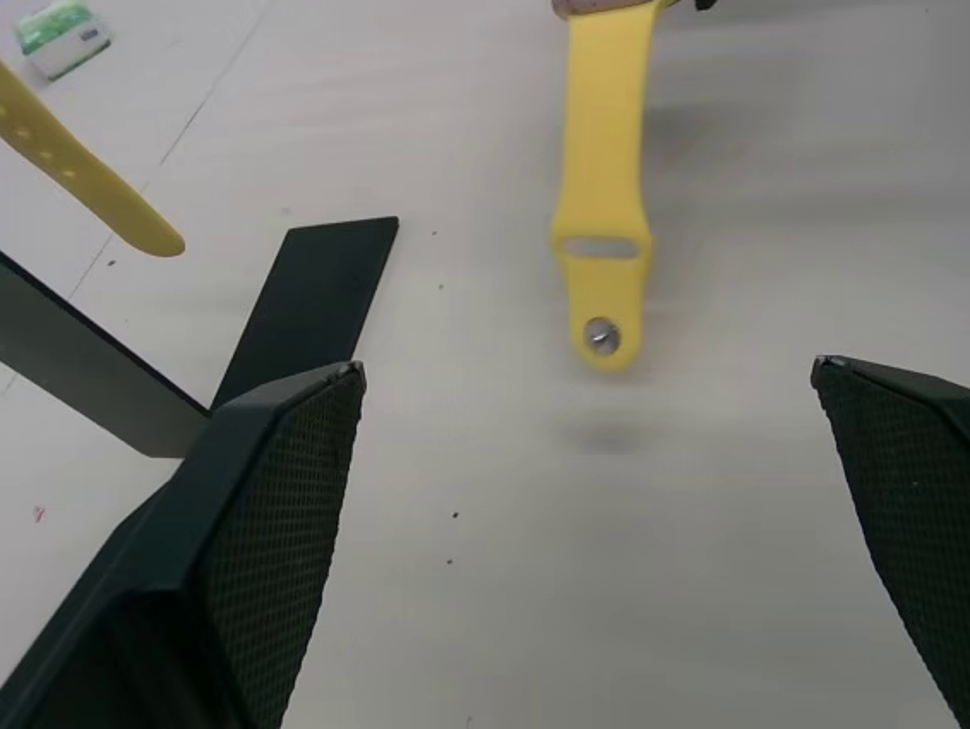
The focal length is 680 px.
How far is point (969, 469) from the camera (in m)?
0.069
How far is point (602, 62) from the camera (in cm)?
17.6
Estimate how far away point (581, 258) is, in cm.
17.7
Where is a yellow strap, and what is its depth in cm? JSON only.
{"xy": [600, 218], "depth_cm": 17.2}
